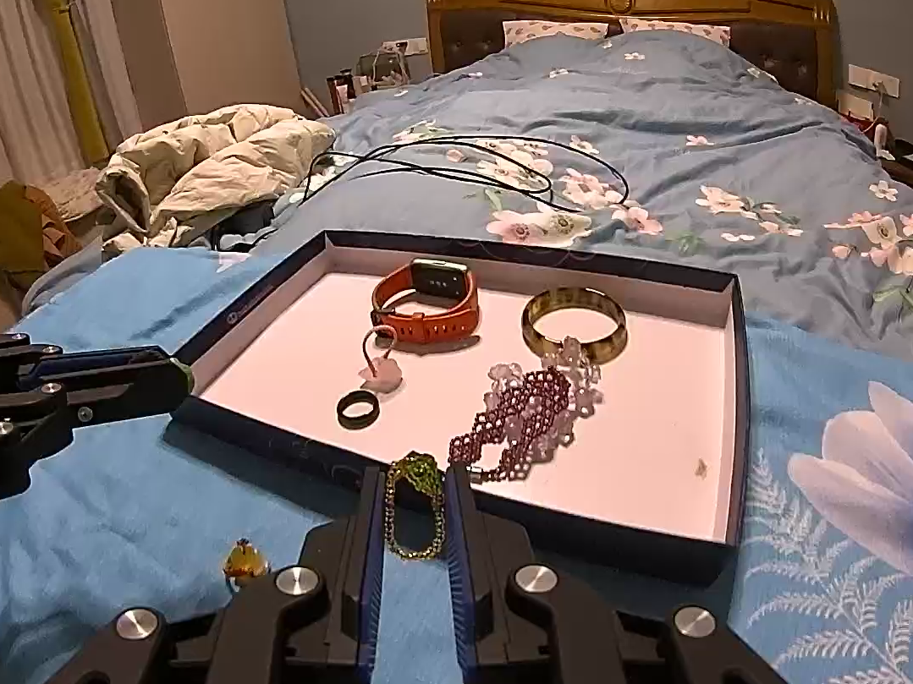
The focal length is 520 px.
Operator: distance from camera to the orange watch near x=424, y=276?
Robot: 34.1 centimeters
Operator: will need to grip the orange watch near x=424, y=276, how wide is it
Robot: 6.8 centimeters
